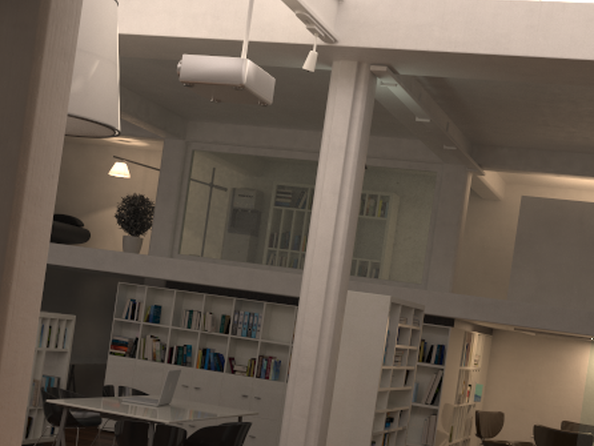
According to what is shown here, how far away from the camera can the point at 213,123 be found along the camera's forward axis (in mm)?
19774

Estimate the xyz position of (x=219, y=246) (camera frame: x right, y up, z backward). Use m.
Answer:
(-1.30, -0.40, -19.67)

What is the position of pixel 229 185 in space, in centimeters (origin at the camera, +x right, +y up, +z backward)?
(-112, 61, -1974)

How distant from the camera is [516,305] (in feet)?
55.9

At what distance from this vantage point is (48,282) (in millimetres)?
24792

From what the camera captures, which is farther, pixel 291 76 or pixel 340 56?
pixel 291 76

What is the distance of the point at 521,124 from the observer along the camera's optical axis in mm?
16339

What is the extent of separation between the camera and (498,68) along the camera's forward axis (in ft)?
38.9

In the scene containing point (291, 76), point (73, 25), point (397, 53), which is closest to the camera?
point (73, 25)

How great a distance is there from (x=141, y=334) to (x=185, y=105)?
12.5ft

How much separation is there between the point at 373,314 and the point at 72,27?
7.81 metres

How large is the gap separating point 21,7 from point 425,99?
30.3 ft

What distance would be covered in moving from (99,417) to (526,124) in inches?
273

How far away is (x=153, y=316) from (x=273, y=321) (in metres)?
2.00

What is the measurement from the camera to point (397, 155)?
739 inches

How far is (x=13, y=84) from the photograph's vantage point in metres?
6.27

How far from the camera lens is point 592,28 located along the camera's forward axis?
1102cm

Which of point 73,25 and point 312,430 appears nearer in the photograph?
point 73,25

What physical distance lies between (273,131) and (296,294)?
9.72 ft

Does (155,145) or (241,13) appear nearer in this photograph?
(241,13)

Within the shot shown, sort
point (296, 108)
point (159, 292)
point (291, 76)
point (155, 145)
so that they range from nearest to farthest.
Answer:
point (291, 76), point (296, 108), point (159, 292), point (155, 145)

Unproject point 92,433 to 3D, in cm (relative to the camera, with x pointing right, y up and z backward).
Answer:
(-331, -340, -1882)

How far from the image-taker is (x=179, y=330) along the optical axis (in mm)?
19383
